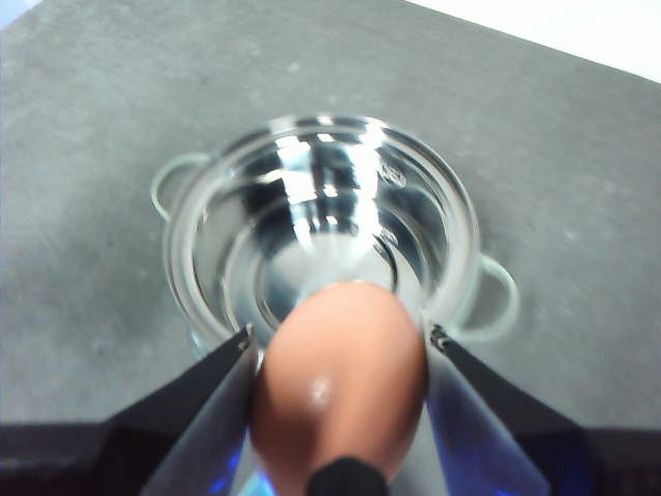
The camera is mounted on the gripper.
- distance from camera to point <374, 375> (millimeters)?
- 105 mm.
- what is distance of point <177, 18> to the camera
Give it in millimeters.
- 711 mm.
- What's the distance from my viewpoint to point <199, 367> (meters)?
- 0.102 m.
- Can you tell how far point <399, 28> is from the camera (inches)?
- 26.8 in.
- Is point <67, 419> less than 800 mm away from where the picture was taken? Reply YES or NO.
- YES.
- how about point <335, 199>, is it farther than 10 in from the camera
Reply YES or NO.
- YES.
